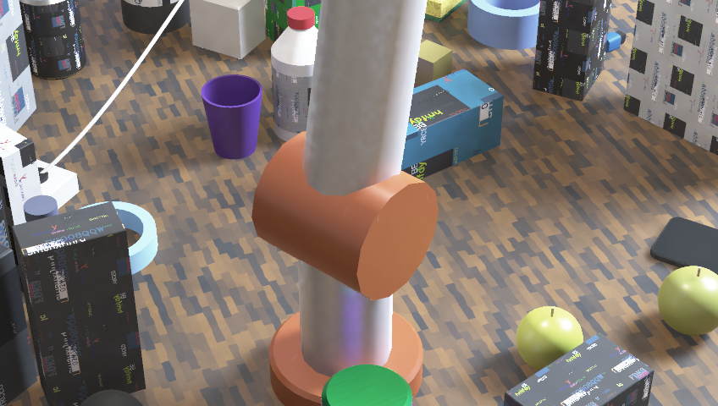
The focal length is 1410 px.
### Please report the distance between the lens and the point at [379, 315].
Around 124 cm.

### distance from camera to the plug at pixel [615, 41]?
Around 177 cm.

### What's the range from the camera to the point at [381, 293]?
Around 118 cm.

### What distance separates the point at [327, 176] from the cup at pixel [233, 114]?
Around 42 cm.

### Next: the point at [12, 351] or the bottle at pixel [293, 73], which is closer to the camera?
The point at [12, 351].

